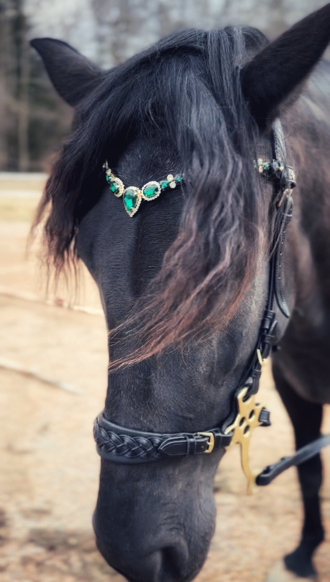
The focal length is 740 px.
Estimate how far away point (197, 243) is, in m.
0.896
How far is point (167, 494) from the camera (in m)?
1.009
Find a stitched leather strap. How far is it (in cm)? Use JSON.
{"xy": [150, 443], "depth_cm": 97.5}
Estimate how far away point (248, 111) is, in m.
0.983
